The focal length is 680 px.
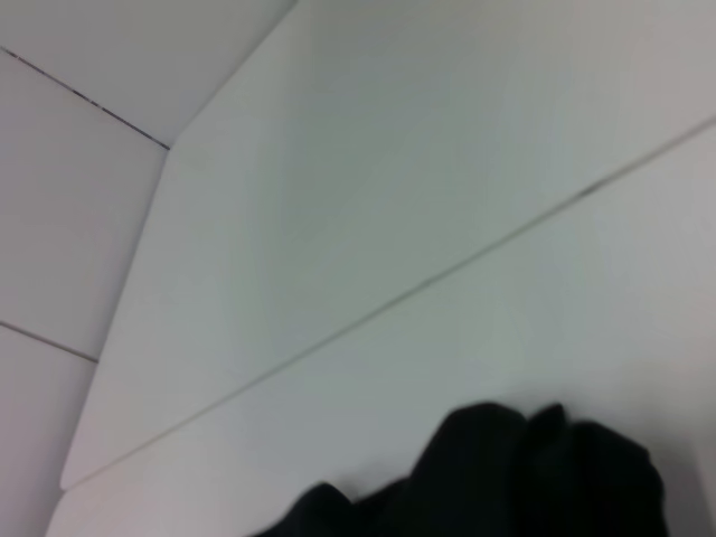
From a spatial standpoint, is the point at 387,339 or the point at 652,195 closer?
the point at 652,195

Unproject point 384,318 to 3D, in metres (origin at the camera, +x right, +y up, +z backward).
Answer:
(0.012, -0.031, -0.431)

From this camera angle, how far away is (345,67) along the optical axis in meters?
0.69

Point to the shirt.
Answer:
(503, 482)

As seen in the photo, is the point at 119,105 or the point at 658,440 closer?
the point at 658,440

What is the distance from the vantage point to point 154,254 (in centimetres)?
91.8

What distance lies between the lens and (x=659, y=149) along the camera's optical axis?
1.047 feet

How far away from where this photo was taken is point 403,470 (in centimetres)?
35.4

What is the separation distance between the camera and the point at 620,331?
29.0 centimetres

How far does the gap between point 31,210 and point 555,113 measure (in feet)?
2.55

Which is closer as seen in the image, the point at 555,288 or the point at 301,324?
the point at 555,288

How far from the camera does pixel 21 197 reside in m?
0.93

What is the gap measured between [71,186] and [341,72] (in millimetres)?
504

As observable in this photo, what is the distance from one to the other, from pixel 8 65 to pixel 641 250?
975 millimetres

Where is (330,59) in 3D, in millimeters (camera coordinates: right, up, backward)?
(-37, 226, -731)

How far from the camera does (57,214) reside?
0.95 metres

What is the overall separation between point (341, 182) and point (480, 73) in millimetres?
152

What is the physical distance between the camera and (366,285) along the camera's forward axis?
1.525 feet
